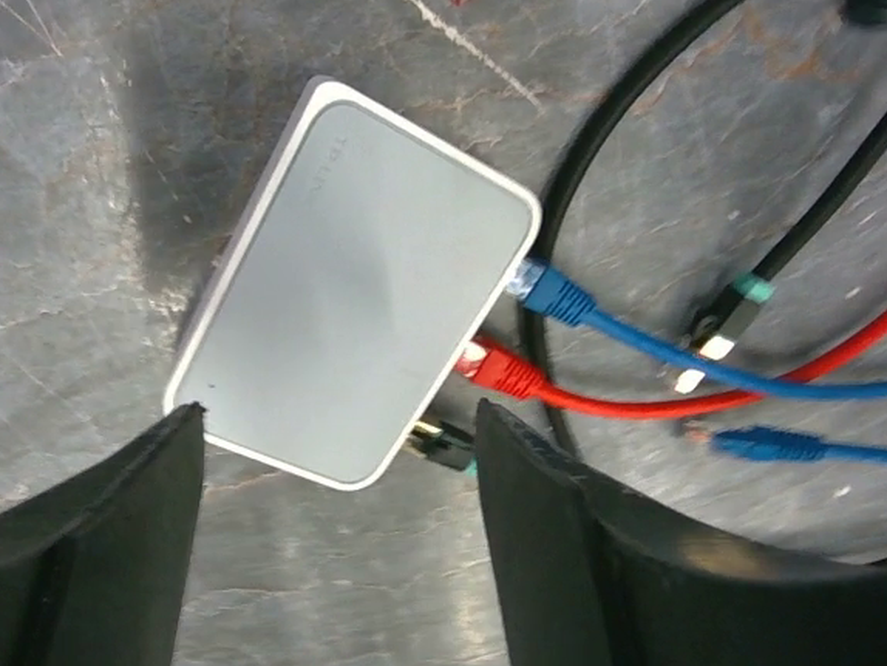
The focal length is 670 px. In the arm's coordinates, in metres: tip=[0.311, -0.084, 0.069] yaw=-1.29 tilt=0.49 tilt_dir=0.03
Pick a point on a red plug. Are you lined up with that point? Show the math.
Red plug: at (487, 363)
Going straight down, the gripper lands at: (324, 348)
Error right in the image ≈ 0.049 m
Error up in the image ≈ -0.011 m
Image right, in the arm's axes = (cos(yaw), sin(yaw)) = (cos(-1.29), sin(-1.29)) = (0.277, -0.961)
Image up, in the arm's axes = (-sin(yaw), cos(yaw)) = (0.961, 0.277)
Move = error right * image right + error up * image up = 0.049 * (0.277, -0.961) + (-0.011) * (0.961, 0.277) = (0.003, -0.050) m
New position = tip + move = (0.311, -0.084) + (0.003, -0.050) = (0.314, -0.134) m
Length of the move = sqrt(0.003^2 + (-0.050)^2) = 0.050 m
Lined up (within 0.02 m)? 0.050 >= 0.02, so no
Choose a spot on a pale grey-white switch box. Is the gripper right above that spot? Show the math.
Pale grey-white switch box: at (382, 237)
Going straight down, the gripper lands at: (324, 348)
Error right in the image ≈ 0.015 m
Error up in the image ≈ 0.031 m
Image right, in the arm's axes = (cos(yaw), sin(yaw)) = (cos(-1.29), sin(-1.29)) = (0.277, -0.961)
Image up, in the arm's axes = (-sin(yaw), cos(yaw)) = (0.961, 0.277)
Move = error right * image right + error up * image up = 0.015 * (0.277, -0.961) + 0.031 * (0.961, 0.277) = (0.034, -0.006) m
New position = tip + move = (0.311, -0.084) + (0.034, -0.006) = (0.345, -0.090) m
Length of the move = sqrt(0.034^2 + (-0.006)^2) = 0.035 m
Lined up (within 0.02 m)? 0.035 >= 0.02, so no
